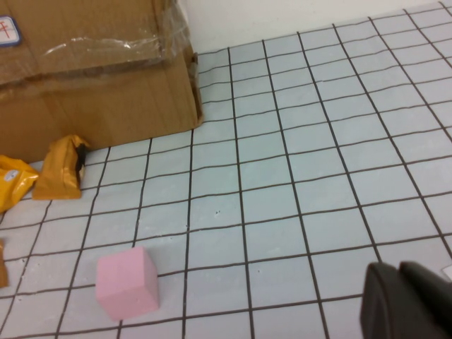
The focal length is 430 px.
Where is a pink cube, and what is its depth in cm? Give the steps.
Pixel: (127, 282)
Edge pixels: (117, 253), (136, 316)
Size in pixels = √((136 − 117)² + (316 − 253)²) = 66 px
True size ≈ 5.2 cm
Depth = focal length × true size ÷ size in pixels = 430 × 5.2 ÷ 66 = 33.9 cm
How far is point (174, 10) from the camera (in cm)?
40.5
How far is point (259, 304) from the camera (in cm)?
33.4
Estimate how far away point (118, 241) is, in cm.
40.1
